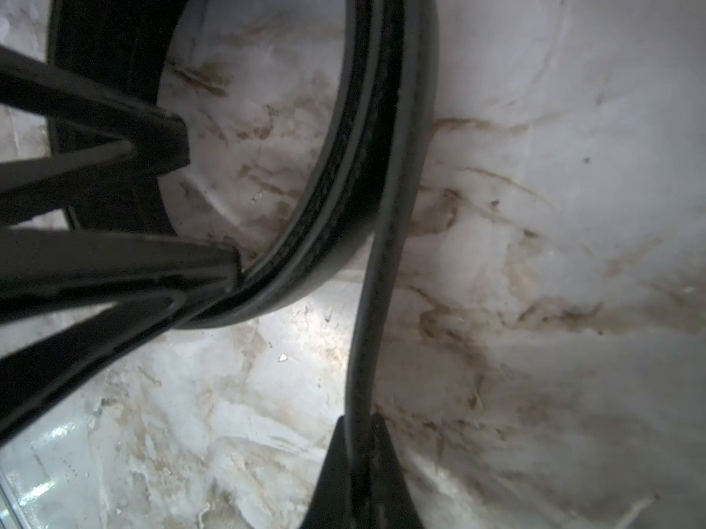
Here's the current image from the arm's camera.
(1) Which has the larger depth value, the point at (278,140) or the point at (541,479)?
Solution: point at (278,140)
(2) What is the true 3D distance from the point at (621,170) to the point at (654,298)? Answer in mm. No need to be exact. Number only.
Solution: 30
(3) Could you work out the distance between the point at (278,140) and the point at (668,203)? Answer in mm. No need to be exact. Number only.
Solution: 113
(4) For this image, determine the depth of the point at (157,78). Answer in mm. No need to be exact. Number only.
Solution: 131
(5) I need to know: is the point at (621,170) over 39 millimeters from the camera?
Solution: Yes
